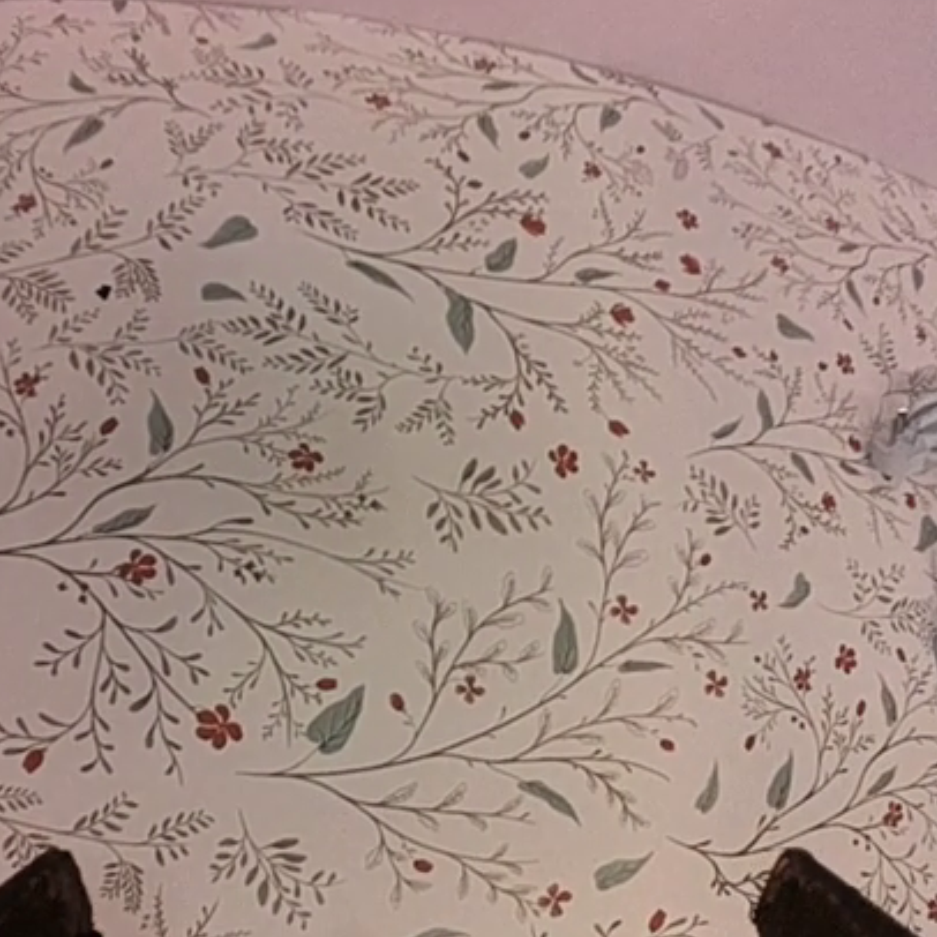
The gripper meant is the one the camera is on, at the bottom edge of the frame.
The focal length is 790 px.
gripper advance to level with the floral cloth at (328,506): 10 in
